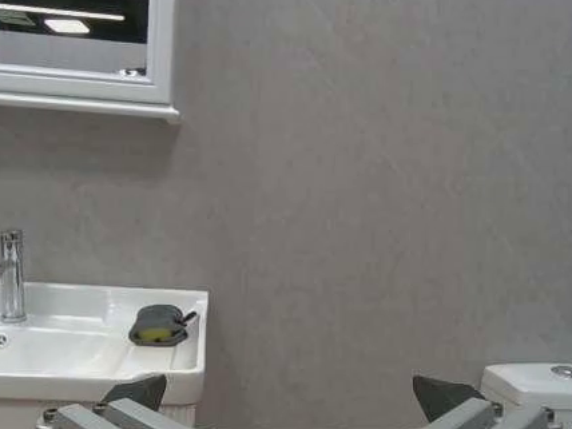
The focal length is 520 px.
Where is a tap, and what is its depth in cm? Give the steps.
Location: (6, 271)
Endpoints: (1, 231), (6, 322)
Apparent span = sqrt((6 - 1)^2 + (322 - 231)^2) = 91 px
Real span: about 18.3 cm
Distance = focal length * real span / apparent span = 520 * 18.3 / 91 = 104.6 cm
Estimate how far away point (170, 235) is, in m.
1.115
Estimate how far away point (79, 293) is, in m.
1.098
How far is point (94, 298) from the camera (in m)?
1.101
